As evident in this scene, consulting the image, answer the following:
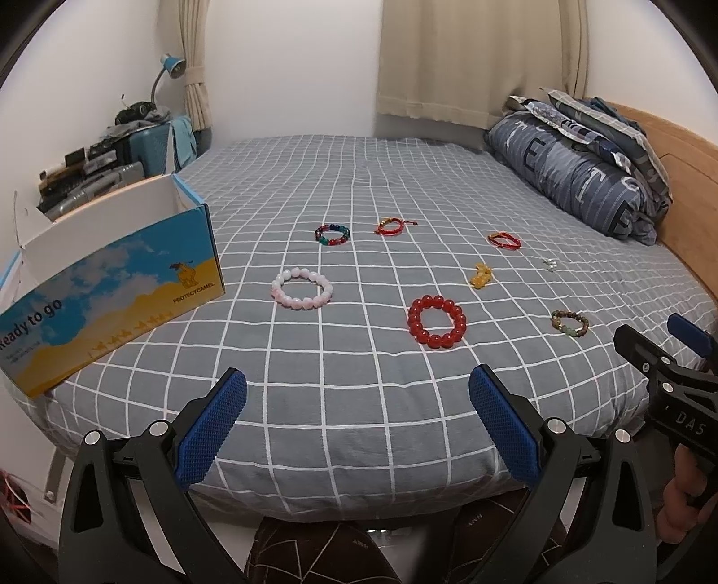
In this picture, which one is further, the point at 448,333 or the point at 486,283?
the point at 486,283

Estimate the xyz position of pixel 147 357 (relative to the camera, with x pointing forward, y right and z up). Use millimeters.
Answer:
(222, -220, -65)

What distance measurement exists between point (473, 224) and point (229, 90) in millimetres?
1307

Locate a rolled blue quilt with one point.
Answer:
(584, 180)

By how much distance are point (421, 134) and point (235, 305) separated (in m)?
1.304

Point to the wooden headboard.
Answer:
[691, 180]

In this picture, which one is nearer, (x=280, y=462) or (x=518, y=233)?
(x=280, y=462)

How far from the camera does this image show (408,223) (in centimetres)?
50.8

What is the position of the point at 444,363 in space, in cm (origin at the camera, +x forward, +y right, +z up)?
(25.0, 8.3, -6.5)

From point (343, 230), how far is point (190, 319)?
0.284 m

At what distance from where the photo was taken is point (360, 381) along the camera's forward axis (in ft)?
0.764

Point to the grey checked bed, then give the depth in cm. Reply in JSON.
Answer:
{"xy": [359, 404], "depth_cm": 21.6}

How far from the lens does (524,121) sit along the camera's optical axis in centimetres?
91.6

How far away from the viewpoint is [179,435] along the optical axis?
6.1cm

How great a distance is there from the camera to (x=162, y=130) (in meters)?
0.760

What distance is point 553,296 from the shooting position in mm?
340

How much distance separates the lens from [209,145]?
1.149 m

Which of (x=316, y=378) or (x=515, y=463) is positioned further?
(x=316, y=378)

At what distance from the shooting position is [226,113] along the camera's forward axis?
105.4cm

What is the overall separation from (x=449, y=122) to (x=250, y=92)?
39.63 inches
